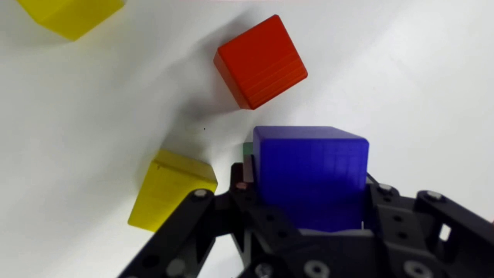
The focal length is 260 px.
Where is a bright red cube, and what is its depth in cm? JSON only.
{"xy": [260, 64], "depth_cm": 18.4}
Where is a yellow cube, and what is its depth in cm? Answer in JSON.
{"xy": [169, 193], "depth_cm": 18.4}
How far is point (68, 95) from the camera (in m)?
0.209
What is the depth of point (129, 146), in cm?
22.3
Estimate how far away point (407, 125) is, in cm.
27.0
